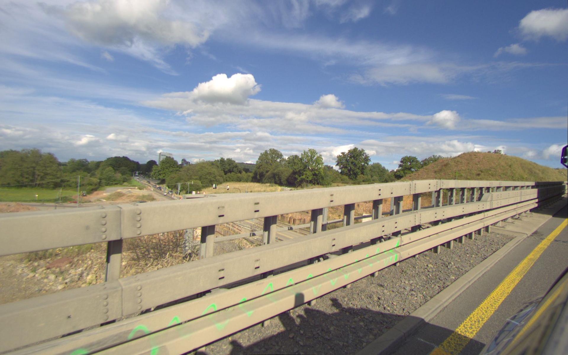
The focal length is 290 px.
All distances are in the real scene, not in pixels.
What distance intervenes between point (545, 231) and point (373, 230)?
35371 mm

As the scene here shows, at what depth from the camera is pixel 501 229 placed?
25.1 ft

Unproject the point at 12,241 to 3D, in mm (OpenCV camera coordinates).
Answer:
(-9148, 2213, 10027)

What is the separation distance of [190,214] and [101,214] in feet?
52.1

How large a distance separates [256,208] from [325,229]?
28225 mm

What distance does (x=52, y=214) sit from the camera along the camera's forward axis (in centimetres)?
5002

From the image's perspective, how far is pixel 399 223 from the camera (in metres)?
52.0

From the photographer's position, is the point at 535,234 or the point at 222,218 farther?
the point at 222,218

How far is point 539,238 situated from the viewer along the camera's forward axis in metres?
7.10

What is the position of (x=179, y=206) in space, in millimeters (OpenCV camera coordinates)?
(-25435, 7992, 74092)

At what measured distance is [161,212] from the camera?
6173 cm

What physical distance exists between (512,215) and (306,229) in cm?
3731

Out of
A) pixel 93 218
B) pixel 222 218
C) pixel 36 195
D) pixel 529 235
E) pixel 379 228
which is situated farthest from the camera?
pixel 36 195

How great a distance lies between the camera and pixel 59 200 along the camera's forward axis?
67.0 metres

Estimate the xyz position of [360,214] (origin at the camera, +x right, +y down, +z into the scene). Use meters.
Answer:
(1.49, 0.73, 5.47)

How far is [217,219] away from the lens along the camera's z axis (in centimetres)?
5340

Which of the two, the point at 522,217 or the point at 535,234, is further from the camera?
the point at 522,217

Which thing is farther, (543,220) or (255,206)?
(255,206)

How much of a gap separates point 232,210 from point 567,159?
67288mm

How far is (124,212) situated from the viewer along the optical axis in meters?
54.4

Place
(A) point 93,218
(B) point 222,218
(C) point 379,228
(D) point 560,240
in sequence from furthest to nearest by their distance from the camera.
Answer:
(B) point 222,218 > (A) point 93,218 > (C) point 379,228 > (D) point 560,240

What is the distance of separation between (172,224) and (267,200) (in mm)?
27071

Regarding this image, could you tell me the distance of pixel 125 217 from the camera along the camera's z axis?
5233cm
